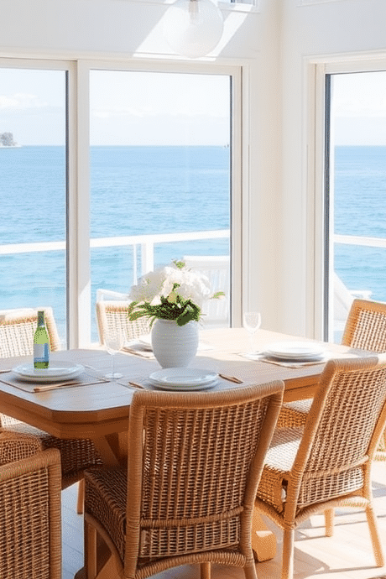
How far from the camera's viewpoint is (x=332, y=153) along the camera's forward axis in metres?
6.44

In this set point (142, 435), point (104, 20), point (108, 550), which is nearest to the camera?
point (142, 435)

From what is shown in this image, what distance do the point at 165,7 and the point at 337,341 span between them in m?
2.21

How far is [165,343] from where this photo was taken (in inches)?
155

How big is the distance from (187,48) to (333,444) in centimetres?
151

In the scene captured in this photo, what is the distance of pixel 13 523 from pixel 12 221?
2.91 meters

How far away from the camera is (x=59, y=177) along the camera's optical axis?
588 centimetres

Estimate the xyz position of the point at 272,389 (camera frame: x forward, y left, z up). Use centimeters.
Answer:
(321, -23, -30)

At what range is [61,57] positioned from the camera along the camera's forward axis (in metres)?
5.74

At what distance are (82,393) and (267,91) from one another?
3.52 m

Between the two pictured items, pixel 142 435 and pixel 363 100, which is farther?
pixel 363 100

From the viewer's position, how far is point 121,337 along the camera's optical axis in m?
5.05

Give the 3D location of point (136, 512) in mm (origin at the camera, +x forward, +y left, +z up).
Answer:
(3158, 164, -643)

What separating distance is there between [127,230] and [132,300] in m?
2.22

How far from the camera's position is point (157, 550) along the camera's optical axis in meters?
3.24

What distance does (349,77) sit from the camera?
247 inches

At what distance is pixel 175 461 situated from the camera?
3165 mm

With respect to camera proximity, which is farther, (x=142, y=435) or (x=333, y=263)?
(x=333, y=263)

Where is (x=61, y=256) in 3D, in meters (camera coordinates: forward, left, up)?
(5.92, 0.72, 0.18)

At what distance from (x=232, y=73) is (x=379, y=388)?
324 centimetres

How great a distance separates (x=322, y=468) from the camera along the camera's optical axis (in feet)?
12.1

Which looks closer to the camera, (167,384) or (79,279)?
(167,384)

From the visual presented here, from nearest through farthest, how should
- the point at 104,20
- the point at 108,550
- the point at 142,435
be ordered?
the point at 142,435 → the point at 108,550 → the point at 104,20
